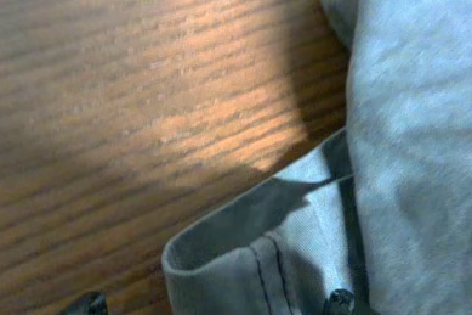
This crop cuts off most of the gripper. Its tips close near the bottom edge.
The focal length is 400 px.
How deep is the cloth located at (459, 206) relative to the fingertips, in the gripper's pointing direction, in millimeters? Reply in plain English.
The remaining forward travel before the fingers are even with the cloth located at (459, 206) is 7 millimeters.
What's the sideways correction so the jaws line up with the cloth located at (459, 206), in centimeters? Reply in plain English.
The left/right gap between the gripper fingers and the cloth located at (459, 206) measures 5.6 centimeters right.
